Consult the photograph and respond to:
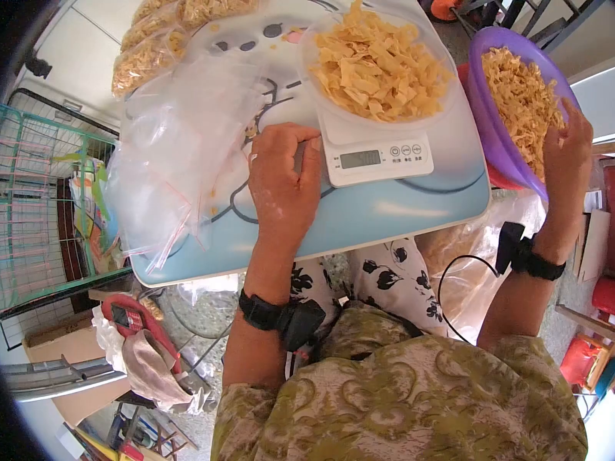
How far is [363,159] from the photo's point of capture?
26.5 centimetres

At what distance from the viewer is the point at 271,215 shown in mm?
233

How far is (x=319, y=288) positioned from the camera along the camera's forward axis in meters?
0.373

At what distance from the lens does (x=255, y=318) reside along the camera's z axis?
0.839ft

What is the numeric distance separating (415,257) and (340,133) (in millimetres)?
241

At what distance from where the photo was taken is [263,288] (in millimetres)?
252

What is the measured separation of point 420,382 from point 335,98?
0.284m

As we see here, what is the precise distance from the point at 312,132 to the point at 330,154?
0.034m

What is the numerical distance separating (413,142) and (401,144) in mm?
17

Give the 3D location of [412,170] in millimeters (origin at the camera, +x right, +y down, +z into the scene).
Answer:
(127, -73, 262)

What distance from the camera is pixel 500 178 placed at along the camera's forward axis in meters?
0.344

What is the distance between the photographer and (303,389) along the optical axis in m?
0.217

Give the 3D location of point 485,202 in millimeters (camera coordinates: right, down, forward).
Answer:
(263, -43, 279)

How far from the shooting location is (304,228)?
241 millimetres

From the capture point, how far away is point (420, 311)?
346 mm

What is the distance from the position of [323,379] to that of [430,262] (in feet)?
1.161

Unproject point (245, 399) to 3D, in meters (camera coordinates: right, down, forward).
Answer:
(-0.082, 0.204, 0.229)
